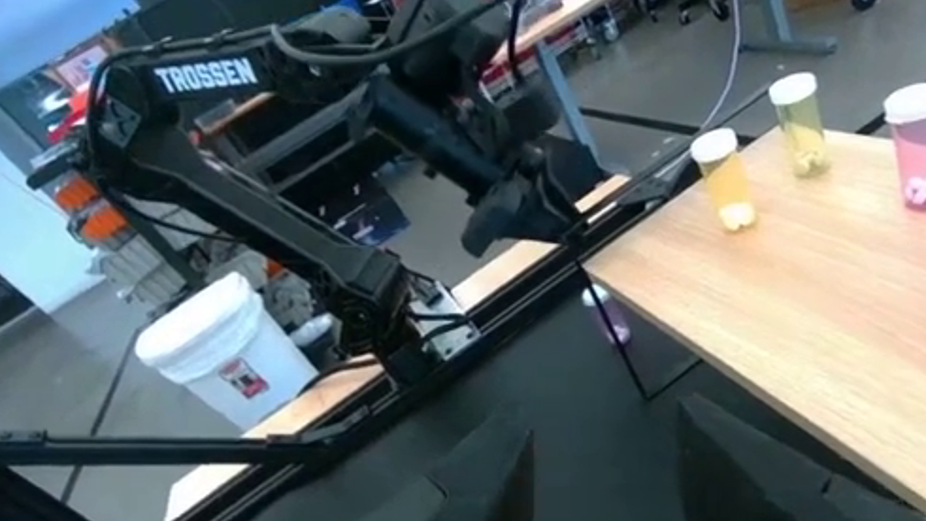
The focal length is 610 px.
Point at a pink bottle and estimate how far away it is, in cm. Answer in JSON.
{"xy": [915, 104], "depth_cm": 29.6}
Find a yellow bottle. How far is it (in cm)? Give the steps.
Position in the image: (715, 146)
Endpoints: (710, 133), (734, 228)
Apparent span = √((734 - 710)² + (228 - 133)²) = 98 px
Real span ≈ 6.1 cm
Depth = focal length × real span / apparent span = 610 × 6.1 / 98 = 38.0 cm
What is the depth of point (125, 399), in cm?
327.3
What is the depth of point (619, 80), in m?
3.853
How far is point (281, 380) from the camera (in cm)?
232.9
